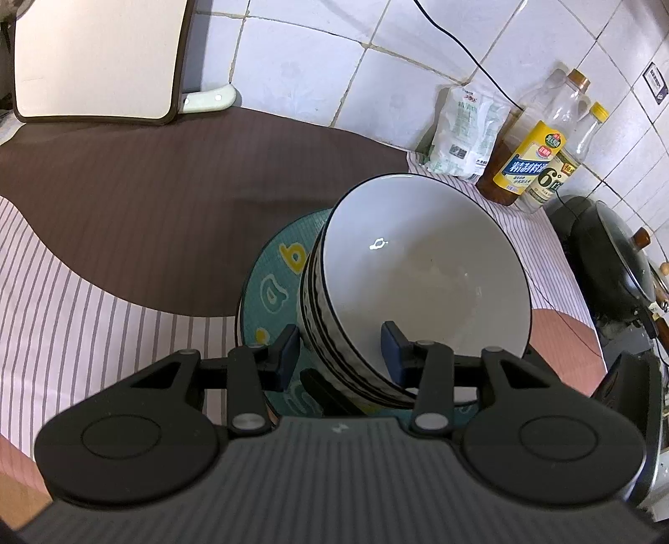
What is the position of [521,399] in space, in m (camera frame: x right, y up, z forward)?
(0.045, -0.034, 0.061)

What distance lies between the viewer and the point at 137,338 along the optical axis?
183 mm

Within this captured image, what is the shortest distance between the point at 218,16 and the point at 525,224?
549mm

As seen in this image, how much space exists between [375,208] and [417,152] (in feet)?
1.115

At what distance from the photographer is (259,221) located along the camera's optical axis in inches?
10.87

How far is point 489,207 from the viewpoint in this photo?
43.5cm

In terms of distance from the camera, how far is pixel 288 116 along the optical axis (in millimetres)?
393

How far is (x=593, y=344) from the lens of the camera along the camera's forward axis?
0.372m

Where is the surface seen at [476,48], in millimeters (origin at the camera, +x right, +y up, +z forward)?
(182, 276, 310)

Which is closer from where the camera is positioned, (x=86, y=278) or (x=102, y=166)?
(x=86, y=278)

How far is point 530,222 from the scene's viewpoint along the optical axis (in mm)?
476

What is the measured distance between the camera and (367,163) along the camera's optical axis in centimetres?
38.3

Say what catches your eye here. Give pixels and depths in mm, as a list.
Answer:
- teal plate (276, 268): 210 mm
- bottle (548, 176): 426 mm
- worktop (84, 301): 178 mm

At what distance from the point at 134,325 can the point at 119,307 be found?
0.062ft

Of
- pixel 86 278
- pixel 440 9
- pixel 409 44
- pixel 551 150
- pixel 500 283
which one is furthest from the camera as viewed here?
pixel 551 150

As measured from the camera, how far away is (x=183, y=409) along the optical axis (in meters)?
0.060

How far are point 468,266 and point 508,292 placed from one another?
30 mm

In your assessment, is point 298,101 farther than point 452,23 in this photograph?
Yes
